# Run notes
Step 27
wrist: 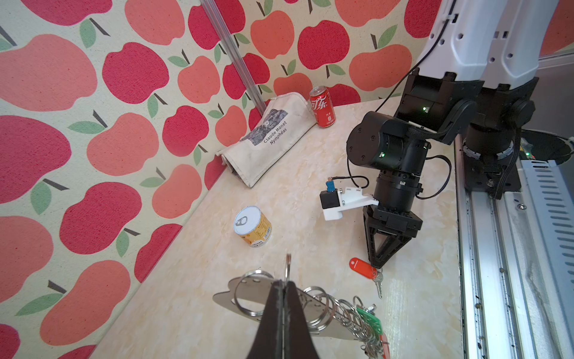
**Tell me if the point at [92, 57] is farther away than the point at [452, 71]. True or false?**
True

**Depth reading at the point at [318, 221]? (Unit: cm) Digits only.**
46.3

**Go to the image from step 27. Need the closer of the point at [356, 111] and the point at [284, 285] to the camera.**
point at [284, 285]

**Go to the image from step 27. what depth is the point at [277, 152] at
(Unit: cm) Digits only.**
68.0

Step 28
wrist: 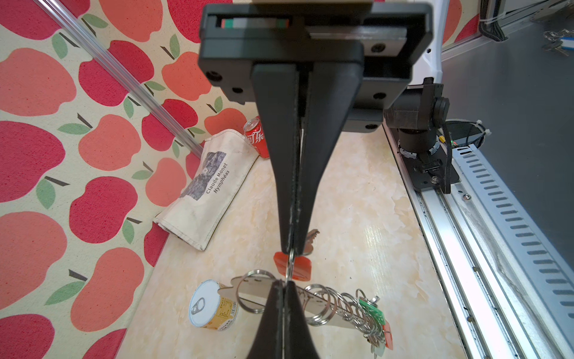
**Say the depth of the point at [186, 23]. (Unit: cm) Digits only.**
57.2

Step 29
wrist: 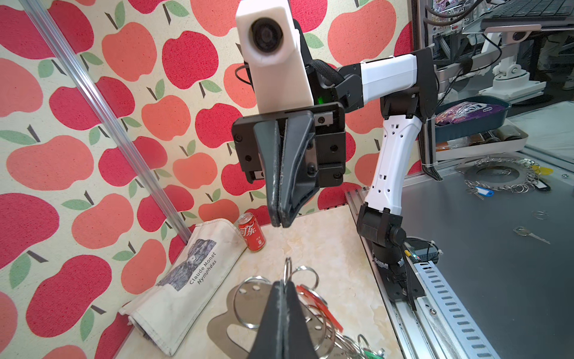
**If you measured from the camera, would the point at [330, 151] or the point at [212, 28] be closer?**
point at [330, 151]

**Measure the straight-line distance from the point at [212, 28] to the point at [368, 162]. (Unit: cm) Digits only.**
64.6

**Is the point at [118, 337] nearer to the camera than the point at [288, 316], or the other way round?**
point at [288, 316]

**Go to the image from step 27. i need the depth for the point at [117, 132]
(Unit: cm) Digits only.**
56.5

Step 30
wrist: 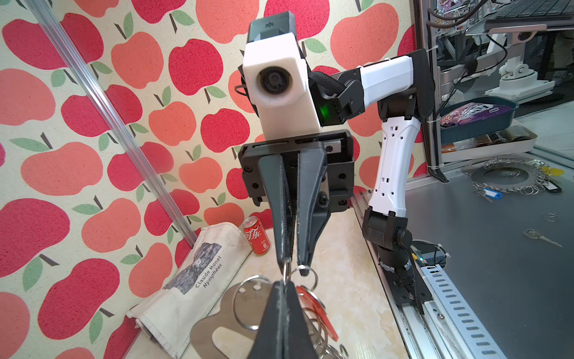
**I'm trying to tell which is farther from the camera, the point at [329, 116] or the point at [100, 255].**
point at [100, 255]

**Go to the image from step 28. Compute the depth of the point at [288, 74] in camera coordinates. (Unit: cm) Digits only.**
7.9

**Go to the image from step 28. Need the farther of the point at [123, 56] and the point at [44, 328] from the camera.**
point at [123, 56]

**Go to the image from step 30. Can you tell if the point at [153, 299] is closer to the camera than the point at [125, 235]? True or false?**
True

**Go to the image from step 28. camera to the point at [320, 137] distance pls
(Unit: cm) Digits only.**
8.3

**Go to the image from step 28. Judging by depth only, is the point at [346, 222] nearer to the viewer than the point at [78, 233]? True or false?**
True

